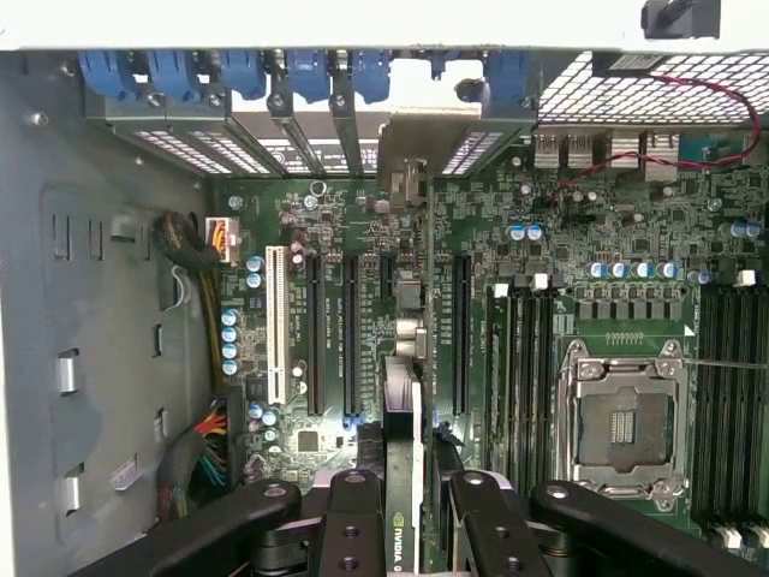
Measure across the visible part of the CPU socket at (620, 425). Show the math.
Actual span ~ 7.6 cm
Endpoints: (556, 425), (685, 425)
Span in the image = 685 - 556 = 129 px
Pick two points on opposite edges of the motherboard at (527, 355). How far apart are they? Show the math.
Actual span ~ 30.4 cm
Endpoints: (224, 344), (758, 365)
Span in the image = sqrt((758 - 224)**2 + (365 - 344)**2) = 534 px
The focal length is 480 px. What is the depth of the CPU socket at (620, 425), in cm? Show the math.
Distance = focal length * actual span / span in the image = 480 * 7.6 / 129 = 28.3 cm
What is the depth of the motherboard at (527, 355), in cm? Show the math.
Distance = focal length * actual span / span in the image = 480 * 30.4 / 534 = 27.3 cm
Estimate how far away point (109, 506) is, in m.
0.170
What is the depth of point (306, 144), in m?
0.194
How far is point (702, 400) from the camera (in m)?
0.269
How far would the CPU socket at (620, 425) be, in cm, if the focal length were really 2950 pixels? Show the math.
Distance = focal length * actual span / span in the image = 2950 * 7.6 / 129 = 173.8 cm
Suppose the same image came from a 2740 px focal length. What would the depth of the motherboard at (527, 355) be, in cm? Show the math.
Distance = focal length * actual span / span in the image = 2740 * 30.4 / 534 = 156.0 cm
